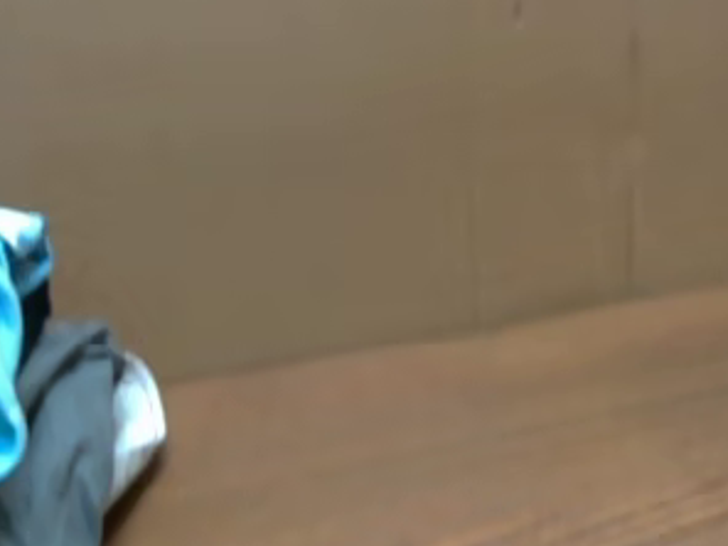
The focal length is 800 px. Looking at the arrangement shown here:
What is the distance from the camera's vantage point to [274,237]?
24.23 inches

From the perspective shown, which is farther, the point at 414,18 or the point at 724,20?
the point at 724,20

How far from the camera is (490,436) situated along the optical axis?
509 mm

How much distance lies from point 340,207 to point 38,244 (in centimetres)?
25.5

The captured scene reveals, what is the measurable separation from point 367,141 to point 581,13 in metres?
0.19

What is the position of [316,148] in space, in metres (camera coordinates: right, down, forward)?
(-0.036, -0.092, 0.603)

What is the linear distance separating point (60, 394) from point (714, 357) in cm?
44.5

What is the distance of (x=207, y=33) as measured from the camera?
56.0 cm

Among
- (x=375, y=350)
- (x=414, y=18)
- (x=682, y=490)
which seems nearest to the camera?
(x=682, y=490)

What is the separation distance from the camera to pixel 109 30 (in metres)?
0.55

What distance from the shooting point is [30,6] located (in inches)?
20.83

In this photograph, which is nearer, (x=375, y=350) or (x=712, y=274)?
(x=375, y=350)

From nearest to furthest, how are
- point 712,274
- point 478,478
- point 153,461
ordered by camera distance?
point 478,478 < point 153,461 < point 712,274

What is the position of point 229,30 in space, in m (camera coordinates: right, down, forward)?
(-0.094, -0.168, 0.563)

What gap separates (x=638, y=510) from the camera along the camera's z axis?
0.42m

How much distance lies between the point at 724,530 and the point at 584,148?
343mm

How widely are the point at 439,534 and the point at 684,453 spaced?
0.525ft

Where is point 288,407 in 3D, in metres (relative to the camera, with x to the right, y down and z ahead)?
(-0.054, 0.097, 0.573)

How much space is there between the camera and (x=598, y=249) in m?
0.69

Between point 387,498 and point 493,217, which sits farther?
point 493,217

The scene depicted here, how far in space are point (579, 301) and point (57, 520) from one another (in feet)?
1.56

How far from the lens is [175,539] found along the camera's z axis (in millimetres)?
436

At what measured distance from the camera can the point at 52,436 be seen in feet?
1.29
